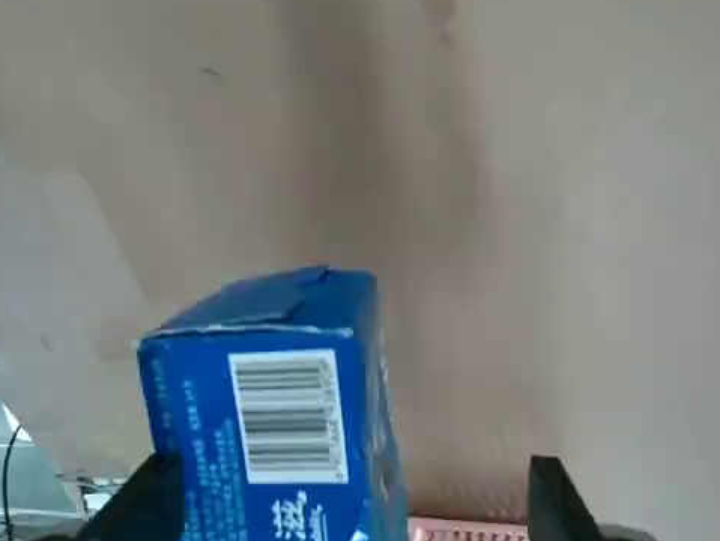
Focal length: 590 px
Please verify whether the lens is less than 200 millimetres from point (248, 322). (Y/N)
Y
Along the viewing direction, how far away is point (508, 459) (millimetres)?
687 millimetres
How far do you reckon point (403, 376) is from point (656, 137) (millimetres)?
355 millimetres
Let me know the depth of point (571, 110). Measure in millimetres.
447 millimetres
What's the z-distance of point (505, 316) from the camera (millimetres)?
572 millimetres
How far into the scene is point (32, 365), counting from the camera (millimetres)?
804 millimetres
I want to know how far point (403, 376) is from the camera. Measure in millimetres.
651 millimetres
